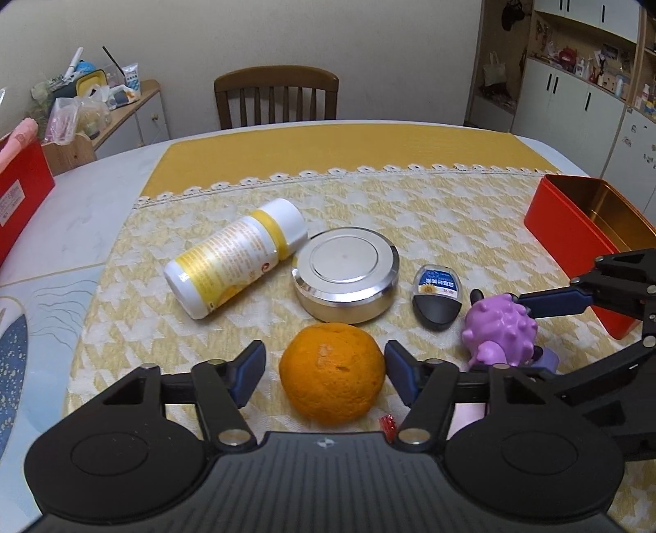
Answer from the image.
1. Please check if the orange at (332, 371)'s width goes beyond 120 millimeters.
No
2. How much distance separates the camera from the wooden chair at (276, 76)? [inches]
About 34.3 inches
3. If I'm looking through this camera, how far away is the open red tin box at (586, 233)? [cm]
About 21.1 centimeters
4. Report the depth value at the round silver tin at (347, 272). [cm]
About 20.5 centimeters
